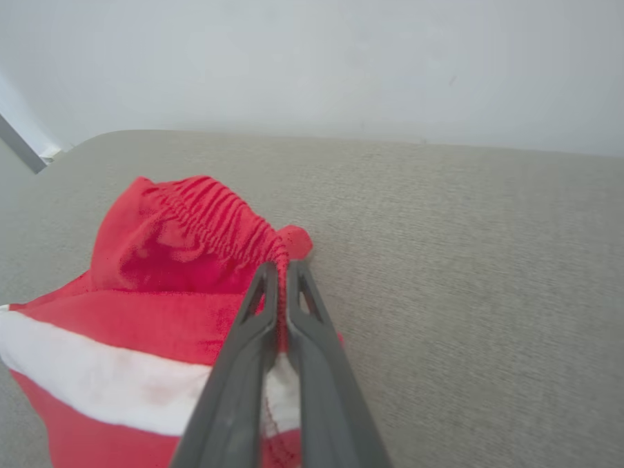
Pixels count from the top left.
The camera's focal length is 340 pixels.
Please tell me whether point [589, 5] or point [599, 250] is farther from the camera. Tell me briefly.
Out of point [589, 5] and point [599, 250], the one further from the camera is point [589, 5].

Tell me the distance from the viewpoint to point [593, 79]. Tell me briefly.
The distance between the lens and point [593, 79] is 33.5cm.

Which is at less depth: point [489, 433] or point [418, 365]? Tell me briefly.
Of point [489, 433] and point [418, 365], the shallower in depth is point [489, 433].

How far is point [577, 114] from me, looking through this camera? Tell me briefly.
The camera is separated from point [577, 114] by 36.3cm.

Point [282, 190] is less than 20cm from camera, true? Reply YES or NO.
NO

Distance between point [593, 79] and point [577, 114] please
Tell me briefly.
The vector from point [593, 79] to point [577, 114] has a length of 3.7cm.

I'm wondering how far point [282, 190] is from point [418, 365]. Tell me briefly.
The segment joining point [418, 365] and point [282, 190] has a length of 19.5cm.

